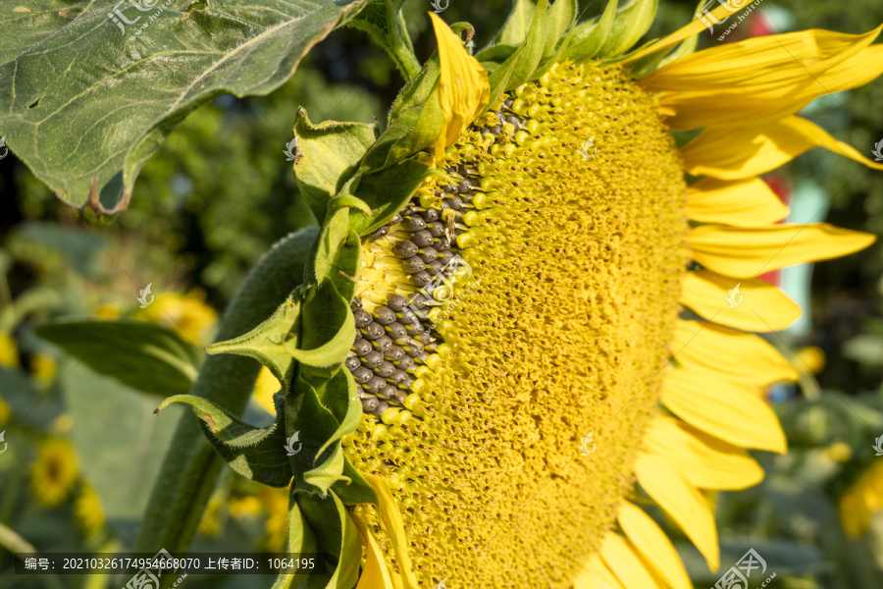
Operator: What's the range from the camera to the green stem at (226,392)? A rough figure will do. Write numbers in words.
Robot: Three hundred sixty-six millimetres.
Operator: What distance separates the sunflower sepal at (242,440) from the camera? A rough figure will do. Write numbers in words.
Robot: Three hundred eleven millimetres.
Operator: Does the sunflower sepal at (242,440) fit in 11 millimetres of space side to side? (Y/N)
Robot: N.
